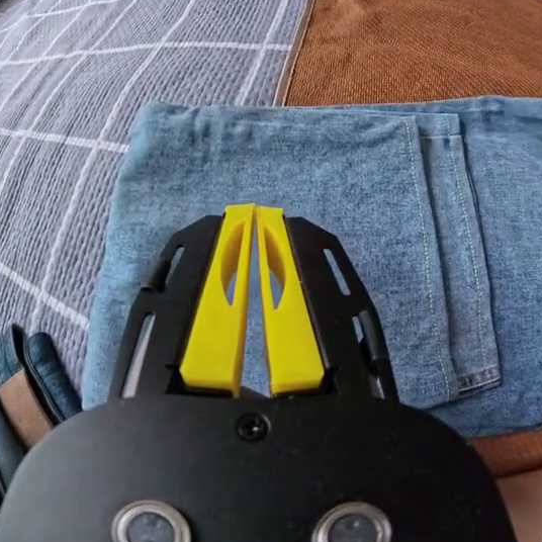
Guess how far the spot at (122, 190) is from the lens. I'd say 52.7 centimetres.
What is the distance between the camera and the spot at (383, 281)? Estimated at 46.4 centimetres.
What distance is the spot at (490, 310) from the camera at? I'd estimate 43.8 centimetres.
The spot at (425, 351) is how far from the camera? Approximately 43.7 centimetres.
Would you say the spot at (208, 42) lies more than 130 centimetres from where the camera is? No
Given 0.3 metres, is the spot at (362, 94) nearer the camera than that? No
